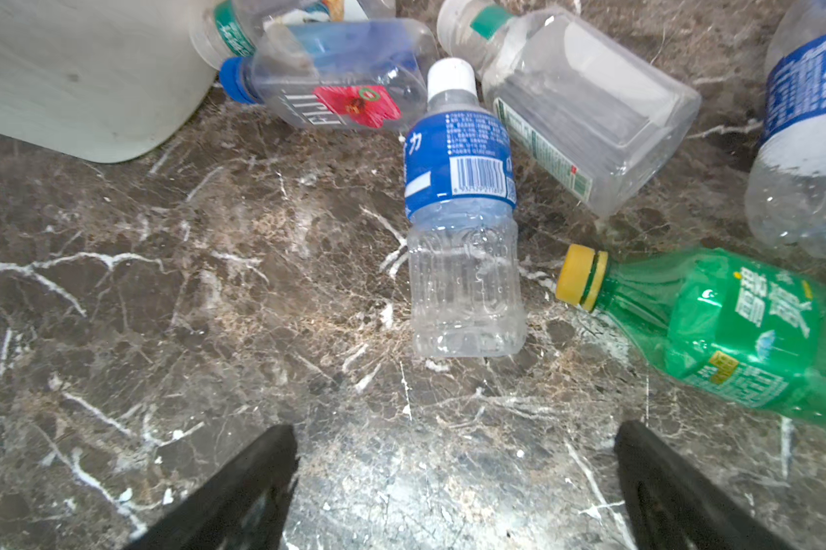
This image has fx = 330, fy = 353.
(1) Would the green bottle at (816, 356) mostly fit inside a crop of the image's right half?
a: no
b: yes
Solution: b
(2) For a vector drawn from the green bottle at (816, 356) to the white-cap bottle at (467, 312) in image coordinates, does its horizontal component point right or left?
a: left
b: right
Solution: a
